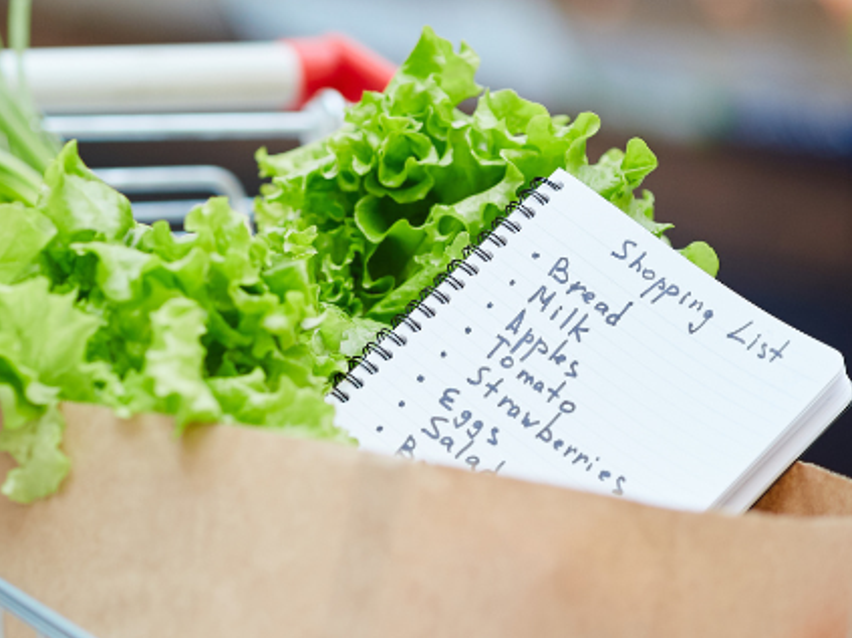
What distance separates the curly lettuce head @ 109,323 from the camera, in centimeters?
Approx. 72.3 cm
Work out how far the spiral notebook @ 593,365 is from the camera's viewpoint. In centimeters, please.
Approx. 74.5 cm
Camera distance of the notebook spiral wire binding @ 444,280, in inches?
Approx. 30.8 in
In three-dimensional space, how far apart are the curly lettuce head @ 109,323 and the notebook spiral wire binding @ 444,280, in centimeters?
Approx. 13.9 cm
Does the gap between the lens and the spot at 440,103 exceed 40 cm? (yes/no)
Yes
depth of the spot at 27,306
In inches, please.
Approx. 27.5 in
